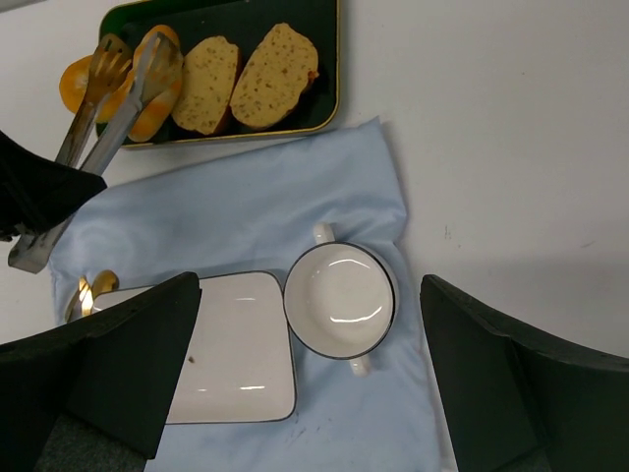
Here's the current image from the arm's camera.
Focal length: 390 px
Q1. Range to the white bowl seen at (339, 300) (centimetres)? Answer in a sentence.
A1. The white bowl seen at (339, 300) sits about 38.6 centimetres away.

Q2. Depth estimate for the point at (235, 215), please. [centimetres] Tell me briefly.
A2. Close to 43.4 centimetres.

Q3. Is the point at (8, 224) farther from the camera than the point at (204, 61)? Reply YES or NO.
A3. NO

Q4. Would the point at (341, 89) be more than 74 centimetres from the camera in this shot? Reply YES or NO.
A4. NO

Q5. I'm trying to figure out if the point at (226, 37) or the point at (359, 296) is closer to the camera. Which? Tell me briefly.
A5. The point at (359, 296), I think.

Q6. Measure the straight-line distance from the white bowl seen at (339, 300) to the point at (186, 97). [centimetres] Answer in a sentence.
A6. It comes to 28.3 centimetres.

